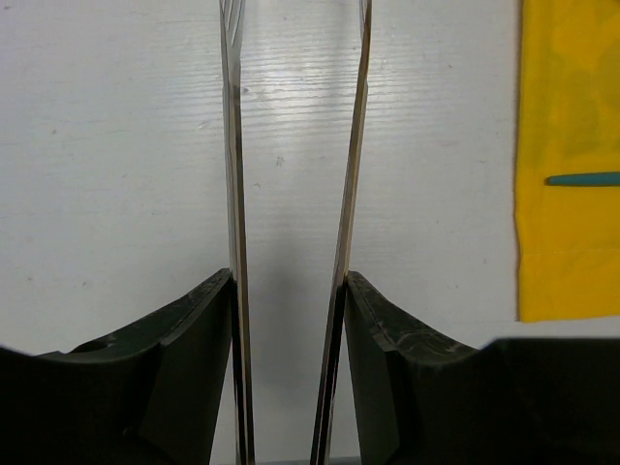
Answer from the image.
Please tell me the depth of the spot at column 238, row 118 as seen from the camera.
Depth: 22.3 cm.
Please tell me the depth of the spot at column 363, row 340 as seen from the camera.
Depth: 9.8 cm.
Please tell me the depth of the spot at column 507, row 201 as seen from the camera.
Depth: 23.5 cm.
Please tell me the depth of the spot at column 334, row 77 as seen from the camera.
Depth: 22.1 cm.
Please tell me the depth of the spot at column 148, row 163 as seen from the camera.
Depth: 22.6 cm.
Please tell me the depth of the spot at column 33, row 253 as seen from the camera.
Depth: 23.3 cm.
